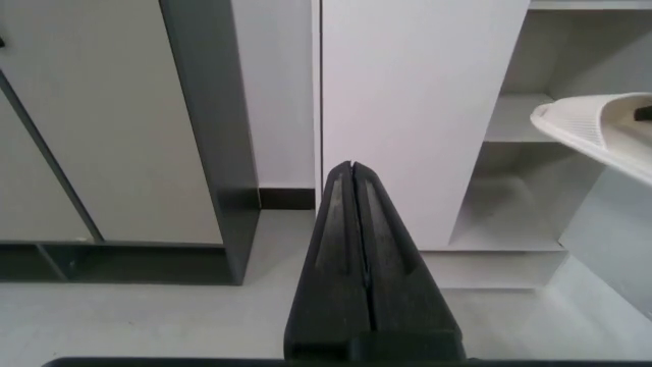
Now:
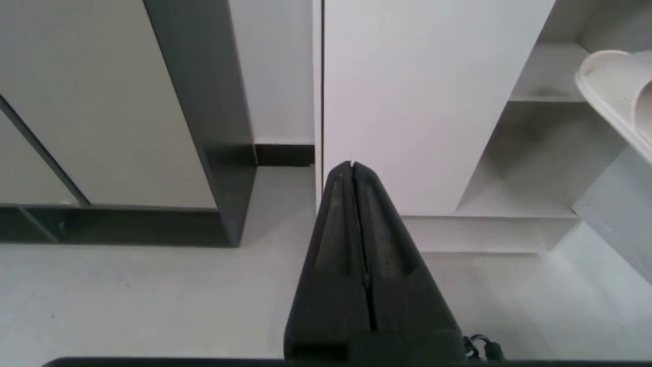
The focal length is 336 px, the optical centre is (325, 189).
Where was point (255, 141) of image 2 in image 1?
[259, 185]
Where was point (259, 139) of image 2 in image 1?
[263, 183]
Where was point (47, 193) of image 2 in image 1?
[64, 229]
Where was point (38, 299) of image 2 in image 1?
[41, 337]
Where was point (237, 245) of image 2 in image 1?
[241, 283]
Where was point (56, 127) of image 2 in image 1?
[85, 166]
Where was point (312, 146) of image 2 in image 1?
[312, 189]
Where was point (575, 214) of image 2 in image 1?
[562, 247]
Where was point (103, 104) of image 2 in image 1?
[130, 144]
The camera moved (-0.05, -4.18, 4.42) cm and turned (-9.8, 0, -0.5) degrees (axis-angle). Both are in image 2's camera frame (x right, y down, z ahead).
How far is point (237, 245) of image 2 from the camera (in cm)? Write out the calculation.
In image 1: (241, 283)
Lens distortion: small
Without the rotation = (241, 283) rotated by (9.8, 0, 0.5) degrees = (243, 223)
Shift in y = 223 − 245 = -22 px
Pixels from centre = 223 − 189 = 34 px
Depth = (focal length × move down − pixels from centre × move ahead) ÷ shift = (336 × (-4.18) − 34 × 4.42) ÷ (-22) = (-1404.48 − 150.28) ÷ (-22) = -1554.76 ÷ (-22) = 70.7 cm
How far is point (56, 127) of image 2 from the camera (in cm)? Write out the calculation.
In image 1: (85, 166)
Lens distortion: small
Without the rotation = (85, 166) rotated by (9.8, 0, 0.5) degrees = (79, 105)
Shift in x = 79 − 56 = 23 px
Pixels from centre = 79 − 325 = -246 px
Depth = (focal length × move right − pixels from centre × move ahead) ÷ shift = (336 × (-0.05) − (-246) × 4.42) ÷ 23 = (-16.8 − (-1087.32)) ÷ 23 = 1070.52 ÷ 23 = 46.5 cm
